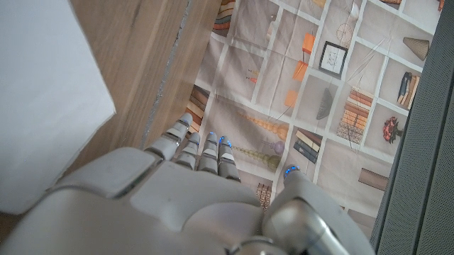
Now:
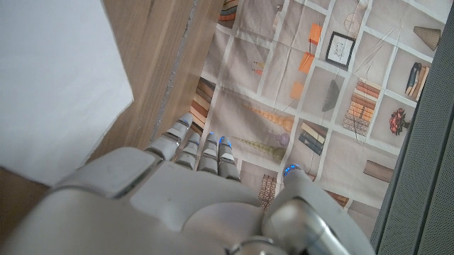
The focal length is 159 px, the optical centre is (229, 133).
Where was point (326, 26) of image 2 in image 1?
[319, 36]
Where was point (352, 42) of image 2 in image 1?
[344, 51]
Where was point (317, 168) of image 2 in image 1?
[312, 177]
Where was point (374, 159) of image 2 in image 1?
[369, 167]
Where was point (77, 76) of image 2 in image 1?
[44, 90]
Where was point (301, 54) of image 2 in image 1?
[294, 62]
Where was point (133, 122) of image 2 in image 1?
[116, 134]
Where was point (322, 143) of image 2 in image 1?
[317, 151]
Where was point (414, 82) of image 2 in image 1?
[405, 91]
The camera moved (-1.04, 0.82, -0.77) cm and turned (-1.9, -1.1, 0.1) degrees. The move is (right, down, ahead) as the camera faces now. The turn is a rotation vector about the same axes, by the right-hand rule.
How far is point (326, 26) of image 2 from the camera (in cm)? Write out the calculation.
Same point in image 1: (319, 36)
Lens distortion: small, but non-square pixels can throw off triangulation
Depth ≈ 56.6 cm
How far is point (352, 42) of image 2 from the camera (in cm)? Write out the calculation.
Same point in image 1: (344, 51)
Lens distortion: small, but non-square pixels can throw off triangulation
Depth ≈ 58.0 cm
